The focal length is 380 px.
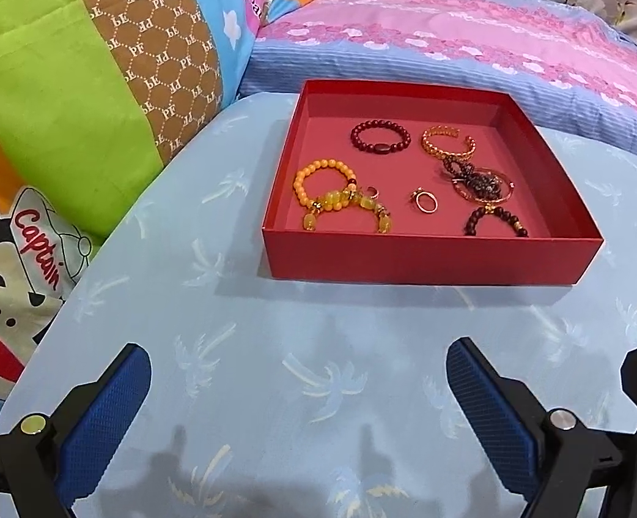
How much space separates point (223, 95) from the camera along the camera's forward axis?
0.446 metres

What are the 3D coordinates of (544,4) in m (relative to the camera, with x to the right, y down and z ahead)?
(0.713, -0.751, 0.796)

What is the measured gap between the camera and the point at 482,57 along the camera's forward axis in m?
0.480

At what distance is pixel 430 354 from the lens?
225 millimetres

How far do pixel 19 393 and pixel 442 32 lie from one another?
0.756 m

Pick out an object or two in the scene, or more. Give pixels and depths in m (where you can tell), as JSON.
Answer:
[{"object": "gold cuff", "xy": [447, 143], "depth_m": 0.377}, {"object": "small gold ring", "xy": [424, 201]}, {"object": "table", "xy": [294, 357], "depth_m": 0.228}, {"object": "dark red bead bracelet", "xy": [378, 138]}, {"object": "red tray", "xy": [428, 259], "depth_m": 0.236}]

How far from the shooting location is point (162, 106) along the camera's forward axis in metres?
0.343

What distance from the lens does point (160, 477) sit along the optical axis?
17.5 centimetres

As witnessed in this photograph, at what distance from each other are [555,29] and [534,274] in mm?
859

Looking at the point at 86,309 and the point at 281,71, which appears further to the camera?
the point at 281,71

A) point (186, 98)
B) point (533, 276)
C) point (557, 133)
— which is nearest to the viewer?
point (533, 276)

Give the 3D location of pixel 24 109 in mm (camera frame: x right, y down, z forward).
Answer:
(-225, -111, 207)

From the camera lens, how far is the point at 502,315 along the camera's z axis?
0.239m

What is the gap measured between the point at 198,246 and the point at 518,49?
63.1 centimetres

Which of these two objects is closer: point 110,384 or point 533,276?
point 110,384

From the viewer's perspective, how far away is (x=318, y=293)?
258 millimetres

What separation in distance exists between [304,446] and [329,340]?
7.0 cm

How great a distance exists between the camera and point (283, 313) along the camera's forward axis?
0.817ft
